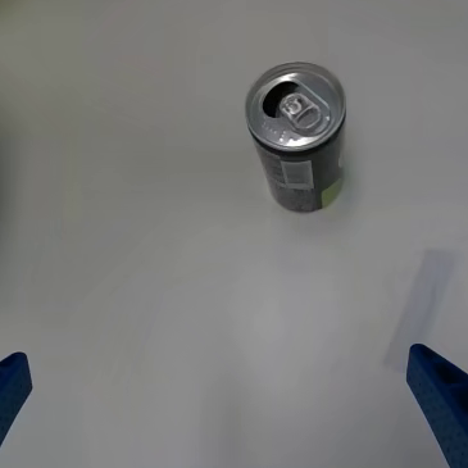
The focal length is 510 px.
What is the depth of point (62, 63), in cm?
43.2
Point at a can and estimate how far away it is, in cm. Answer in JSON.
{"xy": [296, 123], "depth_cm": 25.9}
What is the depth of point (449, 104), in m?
0.346
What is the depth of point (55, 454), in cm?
33.2
